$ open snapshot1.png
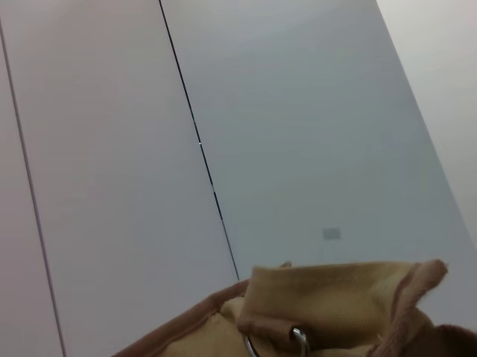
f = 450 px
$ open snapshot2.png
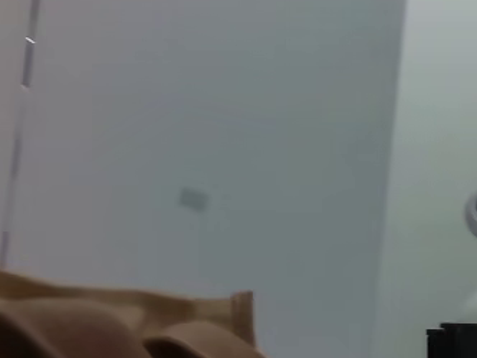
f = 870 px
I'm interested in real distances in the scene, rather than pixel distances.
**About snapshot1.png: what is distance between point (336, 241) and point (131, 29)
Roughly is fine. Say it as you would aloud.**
Fifty-four centimetres

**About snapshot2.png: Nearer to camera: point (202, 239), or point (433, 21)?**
Point (202, 239)

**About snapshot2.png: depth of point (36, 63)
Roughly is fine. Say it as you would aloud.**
Ninety-four centimetres

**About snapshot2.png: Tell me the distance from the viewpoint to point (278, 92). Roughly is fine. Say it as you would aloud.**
Eighty-nine centimetres

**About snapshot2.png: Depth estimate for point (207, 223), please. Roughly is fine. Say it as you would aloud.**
Eighty-nine centimetres

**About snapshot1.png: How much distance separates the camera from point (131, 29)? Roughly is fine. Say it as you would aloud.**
Eighty-six centimetres

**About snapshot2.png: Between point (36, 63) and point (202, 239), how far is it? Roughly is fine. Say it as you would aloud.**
Twenty-six centimetres

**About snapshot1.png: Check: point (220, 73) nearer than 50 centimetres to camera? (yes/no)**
No

